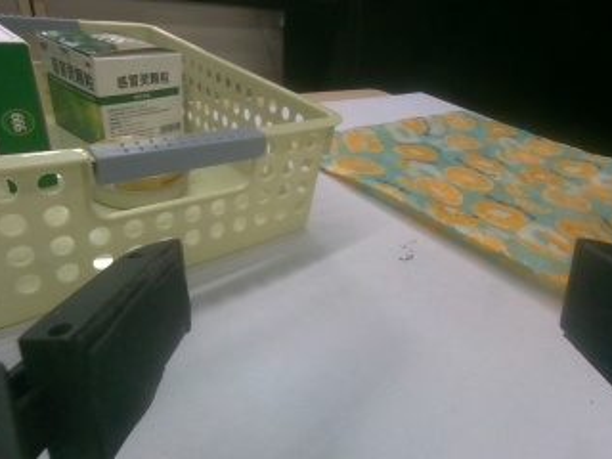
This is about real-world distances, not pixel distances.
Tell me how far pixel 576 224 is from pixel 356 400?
282 millimetres

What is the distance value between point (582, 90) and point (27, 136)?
0.842m

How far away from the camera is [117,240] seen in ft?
0.664

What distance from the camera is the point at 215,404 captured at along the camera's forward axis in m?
0.175

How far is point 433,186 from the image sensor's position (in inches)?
14.72

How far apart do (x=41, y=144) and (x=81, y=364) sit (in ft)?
0.875

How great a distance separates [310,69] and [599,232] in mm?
1212

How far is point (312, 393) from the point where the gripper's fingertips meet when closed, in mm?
97

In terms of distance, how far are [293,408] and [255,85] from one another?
0.226 m

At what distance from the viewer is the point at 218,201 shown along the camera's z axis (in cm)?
22.8

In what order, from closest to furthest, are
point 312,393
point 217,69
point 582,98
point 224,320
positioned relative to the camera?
point 312,393 < point 224,320 < point 217,69 < point 582,98

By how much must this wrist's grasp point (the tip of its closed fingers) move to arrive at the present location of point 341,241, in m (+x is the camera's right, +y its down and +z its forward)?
(0.008, 0.001, 0.173)

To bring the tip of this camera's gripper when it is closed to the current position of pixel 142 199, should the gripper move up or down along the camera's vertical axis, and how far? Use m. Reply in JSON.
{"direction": "up", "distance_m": 0.027}

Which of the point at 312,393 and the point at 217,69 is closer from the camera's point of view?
the point at 312,393

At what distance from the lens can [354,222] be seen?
309mm

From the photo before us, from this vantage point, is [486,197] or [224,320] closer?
[224,320]

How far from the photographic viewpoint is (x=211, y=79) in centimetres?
35.0

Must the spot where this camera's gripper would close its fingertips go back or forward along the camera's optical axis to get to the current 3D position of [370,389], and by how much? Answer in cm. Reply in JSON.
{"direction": "forward", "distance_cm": 7.6}

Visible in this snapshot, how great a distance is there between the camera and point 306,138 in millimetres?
241

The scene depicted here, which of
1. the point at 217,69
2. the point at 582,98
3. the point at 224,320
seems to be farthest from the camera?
the point at 582,98

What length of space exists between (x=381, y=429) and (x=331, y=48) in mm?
1302

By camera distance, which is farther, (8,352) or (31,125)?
(31,125)

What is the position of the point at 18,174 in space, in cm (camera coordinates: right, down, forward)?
(-10.5, -2.0, 15.8)

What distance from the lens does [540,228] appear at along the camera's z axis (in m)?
0.333

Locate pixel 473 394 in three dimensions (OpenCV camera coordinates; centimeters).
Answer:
(7.9, 7.9, 19.1)

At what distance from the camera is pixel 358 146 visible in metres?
0.431

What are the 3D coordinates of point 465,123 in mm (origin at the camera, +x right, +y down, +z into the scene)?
(217, -144, 550)
